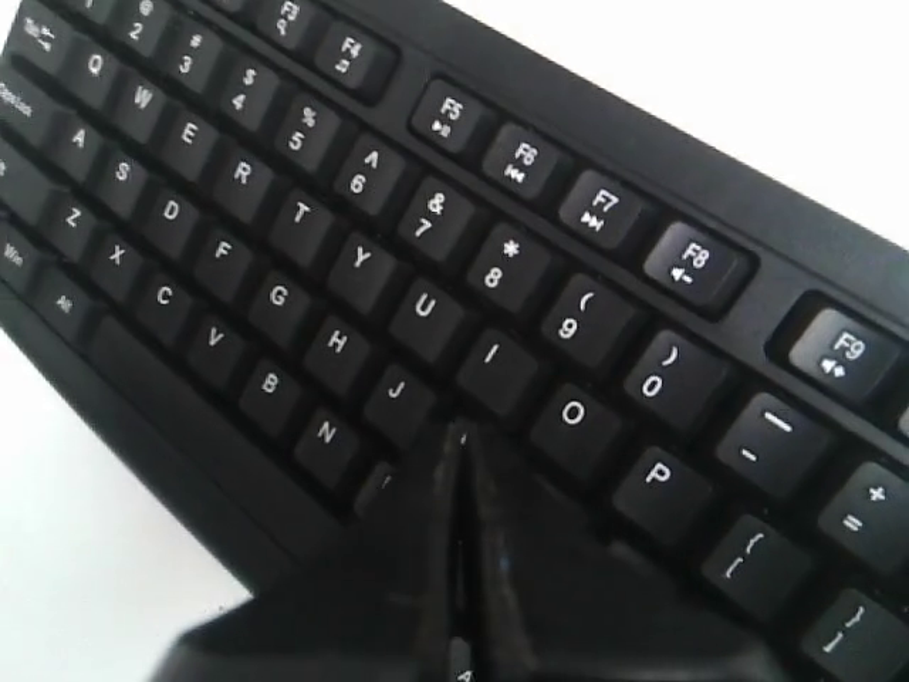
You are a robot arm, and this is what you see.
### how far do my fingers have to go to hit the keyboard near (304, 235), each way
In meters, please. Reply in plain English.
0.035 m left, 0.034 m up and 0.057 m forward to reach the keyboard near (304, 235).

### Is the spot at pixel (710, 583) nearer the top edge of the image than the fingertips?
No.

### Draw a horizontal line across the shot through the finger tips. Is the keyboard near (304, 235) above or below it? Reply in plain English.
In the shot, the keyboard near (304, 235) is above the finger tips.

